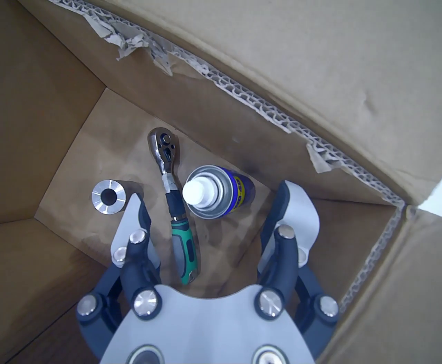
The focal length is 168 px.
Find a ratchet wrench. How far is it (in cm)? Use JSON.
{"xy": [172, 193], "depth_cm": 19.9}
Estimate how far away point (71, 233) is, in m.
0.219
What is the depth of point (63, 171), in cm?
21.8
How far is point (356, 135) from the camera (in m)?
0.072
